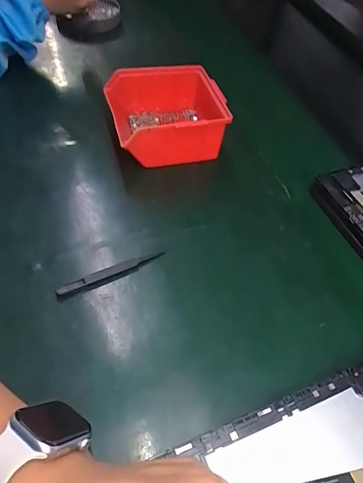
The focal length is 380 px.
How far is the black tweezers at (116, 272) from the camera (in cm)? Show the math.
Edge pixels: (55, 294), (164, 253)
True span across the view ≈ 11.2 cm
Span in the image = sqrt((164 - 55)^2 + (294 - 253)^2) = 116 px
Distance from the camera = focal length * true span / span in the image = 380 * 11.2 / 116 = 36.7 cm
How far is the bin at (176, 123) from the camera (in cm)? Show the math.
Edge pixels: (112, 116), (232, 116)
True span across the view ≈ 15.2 cm
Span in the image = 232 - 112 = 120 px
Distance from the camera = focal length * true span / span in the image = 380 * 15.2 / 120 = 48.1 cm
